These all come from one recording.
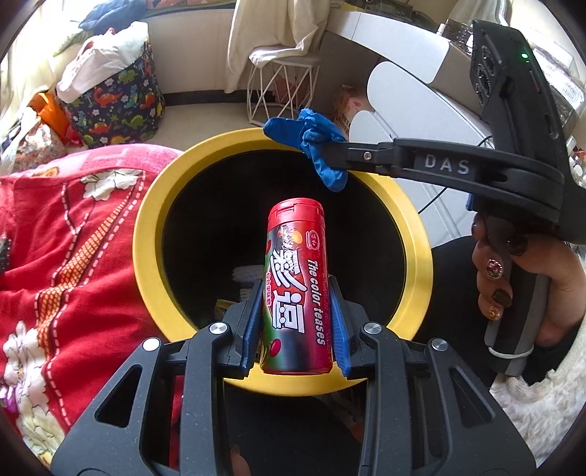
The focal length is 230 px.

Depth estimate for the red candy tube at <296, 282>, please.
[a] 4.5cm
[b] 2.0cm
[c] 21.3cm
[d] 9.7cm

d

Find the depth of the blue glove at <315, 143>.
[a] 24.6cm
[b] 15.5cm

b

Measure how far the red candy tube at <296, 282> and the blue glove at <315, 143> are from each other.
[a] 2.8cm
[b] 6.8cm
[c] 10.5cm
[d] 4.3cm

c

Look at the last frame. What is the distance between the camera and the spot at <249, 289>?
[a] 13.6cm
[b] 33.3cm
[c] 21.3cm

b

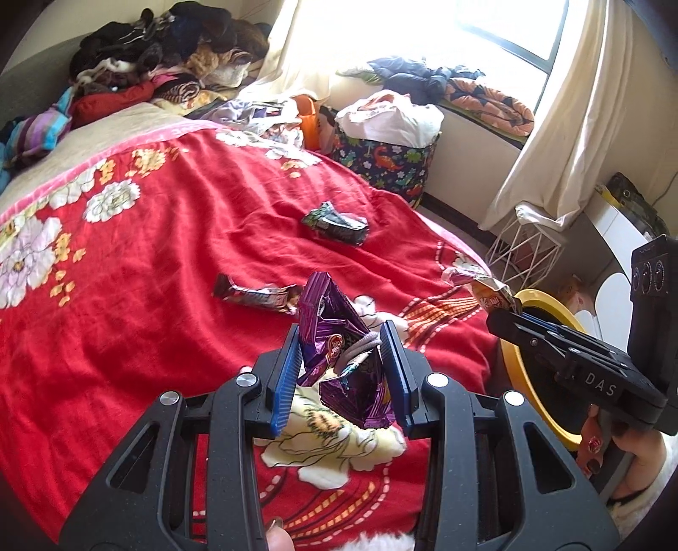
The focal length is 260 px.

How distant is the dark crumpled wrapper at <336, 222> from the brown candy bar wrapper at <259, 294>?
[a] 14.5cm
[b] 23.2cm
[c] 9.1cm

a

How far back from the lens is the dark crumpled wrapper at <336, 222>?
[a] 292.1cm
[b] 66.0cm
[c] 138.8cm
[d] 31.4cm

d

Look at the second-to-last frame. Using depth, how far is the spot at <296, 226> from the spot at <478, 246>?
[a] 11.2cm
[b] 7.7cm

a

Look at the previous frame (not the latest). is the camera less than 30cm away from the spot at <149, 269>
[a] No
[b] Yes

b

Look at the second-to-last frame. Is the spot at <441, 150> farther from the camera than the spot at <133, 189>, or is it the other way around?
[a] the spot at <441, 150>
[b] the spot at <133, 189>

b

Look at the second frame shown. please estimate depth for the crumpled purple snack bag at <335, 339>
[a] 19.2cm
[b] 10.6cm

b

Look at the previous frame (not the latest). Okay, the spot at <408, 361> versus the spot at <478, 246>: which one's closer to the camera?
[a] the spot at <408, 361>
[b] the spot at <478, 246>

a

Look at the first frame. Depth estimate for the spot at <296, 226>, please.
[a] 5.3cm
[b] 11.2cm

b

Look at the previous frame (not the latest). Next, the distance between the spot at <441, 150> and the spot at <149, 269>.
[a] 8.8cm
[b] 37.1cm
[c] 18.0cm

c

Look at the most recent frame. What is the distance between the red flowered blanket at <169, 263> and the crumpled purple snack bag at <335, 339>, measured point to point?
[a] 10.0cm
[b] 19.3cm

b

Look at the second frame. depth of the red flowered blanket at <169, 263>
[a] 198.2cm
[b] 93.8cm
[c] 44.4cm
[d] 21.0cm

d

